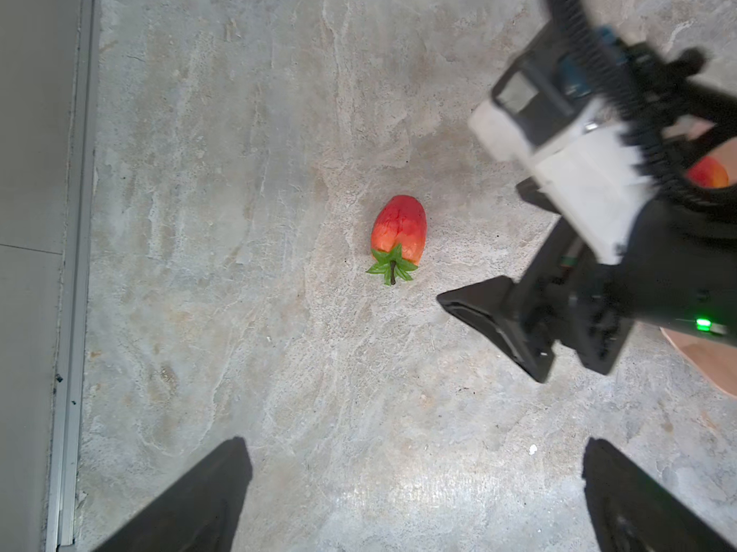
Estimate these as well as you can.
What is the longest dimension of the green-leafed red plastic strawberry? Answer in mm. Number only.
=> 80
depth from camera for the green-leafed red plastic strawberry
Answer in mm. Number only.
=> 315
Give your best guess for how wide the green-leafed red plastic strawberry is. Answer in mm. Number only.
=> 48
